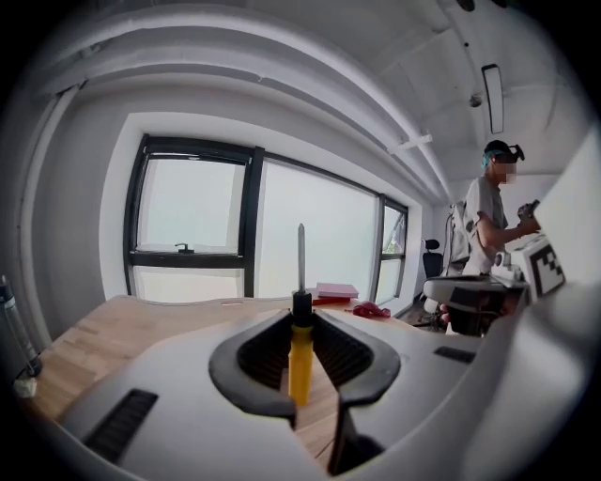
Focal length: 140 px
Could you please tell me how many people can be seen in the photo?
One
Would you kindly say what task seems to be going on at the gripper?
The gripper is holding a yellow-handled screwdriver upright near a wooden table.
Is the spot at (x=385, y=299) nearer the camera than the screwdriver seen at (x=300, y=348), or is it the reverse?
the screwdriver seen at (x=300, y=348)
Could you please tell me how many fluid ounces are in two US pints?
32 US fluid ounces
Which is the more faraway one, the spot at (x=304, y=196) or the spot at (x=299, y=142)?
the spot at (x=304, y=196)
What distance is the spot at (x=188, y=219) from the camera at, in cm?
88 centimetres
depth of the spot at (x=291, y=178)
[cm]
124 centimetres
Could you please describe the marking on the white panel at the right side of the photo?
A blocky black-and-white square pattern
